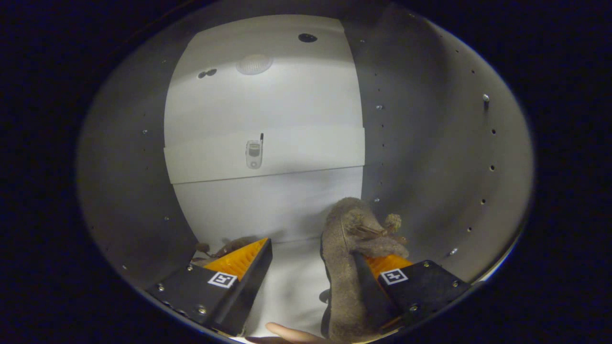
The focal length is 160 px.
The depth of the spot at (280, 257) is 49.8 centimeters.
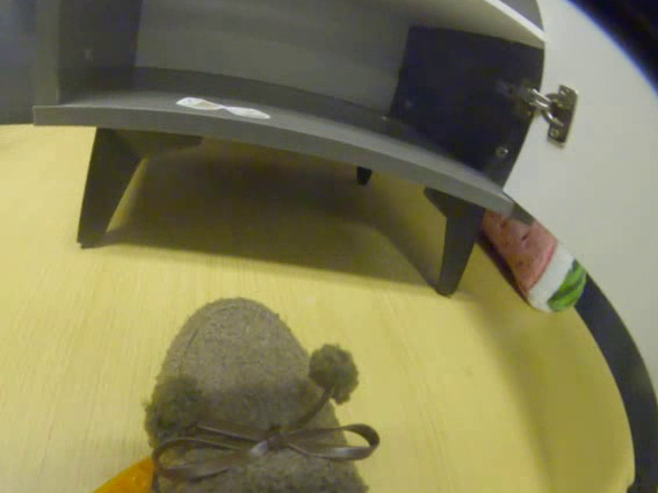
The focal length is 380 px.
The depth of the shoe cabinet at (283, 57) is 46.8 centimeters.
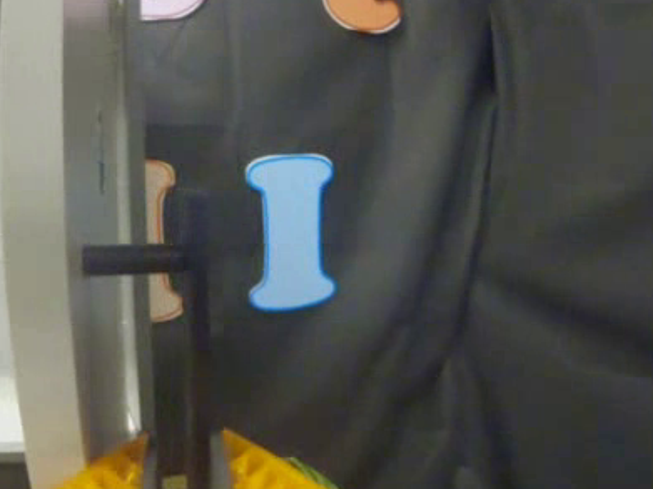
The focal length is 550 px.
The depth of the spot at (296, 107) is 101.0 centimeters.
